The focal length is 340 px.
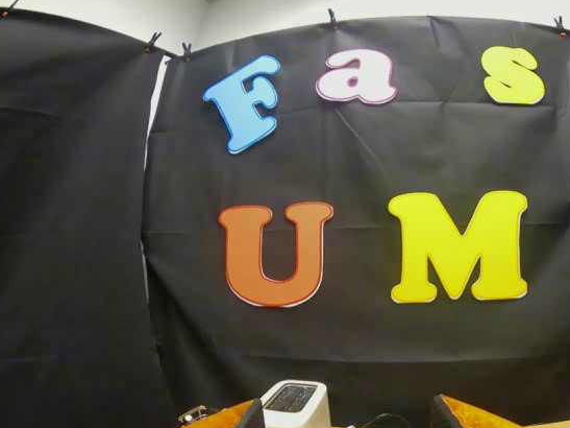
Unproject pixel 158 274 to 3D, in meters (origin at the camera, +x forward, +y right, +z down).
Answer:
(0.893, -0.366, 0.178)

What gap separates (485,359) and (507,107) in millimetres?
733

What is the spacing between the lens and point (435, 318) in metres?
0.665

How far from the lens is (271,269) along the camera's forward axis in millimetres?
820

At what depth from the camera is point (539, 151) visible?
0.647 m

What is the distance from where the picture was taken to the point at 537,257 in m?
0.609

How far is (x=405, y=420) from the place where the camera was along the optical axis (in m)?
0.623

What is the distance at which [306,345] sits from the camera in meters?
0.749

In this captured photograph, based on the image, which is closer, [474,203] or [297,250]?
[474,203]

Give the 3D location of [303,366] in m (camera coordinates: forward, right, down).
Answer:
(0.738, 0.033, 0.422)

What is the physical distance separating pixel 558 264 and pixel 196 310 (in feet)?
3.069

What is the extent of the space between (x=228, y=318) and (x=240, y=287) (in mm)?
99

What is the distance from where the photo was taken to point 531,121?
0.660 metres

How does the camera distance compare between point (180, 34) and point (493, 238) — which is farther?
point (180, 34)

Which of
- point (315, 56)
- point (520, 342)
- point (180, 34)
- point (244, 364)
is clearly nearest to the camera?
point (520, 342)

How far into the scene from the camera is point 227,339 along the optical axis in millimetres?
813

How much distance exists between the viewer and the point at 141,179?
928 millimetres

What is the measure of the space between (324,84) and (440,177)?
437mm

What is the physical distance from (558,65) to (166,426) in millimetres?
1690

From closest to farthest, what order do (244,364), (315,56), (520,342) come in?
(520,342) < (244,364) < (315,56)

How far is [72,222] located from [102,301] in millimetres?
239

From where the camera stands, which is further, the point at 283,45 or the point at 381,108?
the point at 283,45

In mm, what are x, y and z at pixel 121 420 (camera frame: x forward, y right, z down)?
(671, -495, 594)
